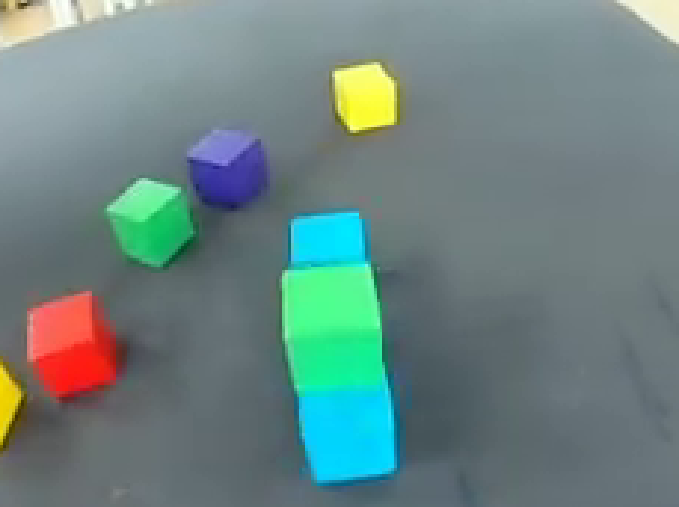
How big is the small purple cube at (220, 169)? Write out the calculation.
True span ≈ 4.0 cm
Edges: (191, 169), (265, 169)
Apparent span = 265 - 191 = 74 px
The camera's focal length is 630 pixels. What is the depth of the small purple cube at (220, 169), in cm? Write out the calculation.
Distance = focal length × true span / apparent span = 630 × 4.0 / 74 = 34.1 cm
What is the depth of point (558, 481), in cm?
21.4
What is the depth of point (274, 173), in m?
0.351
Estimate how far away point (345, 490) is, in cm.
21.8
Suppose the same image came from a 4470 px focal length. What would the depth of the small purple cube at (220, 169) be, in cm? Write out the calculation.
Distance = focal length × true span / apparent span = 4470 × 4.0 / 74 = 241.6 cm
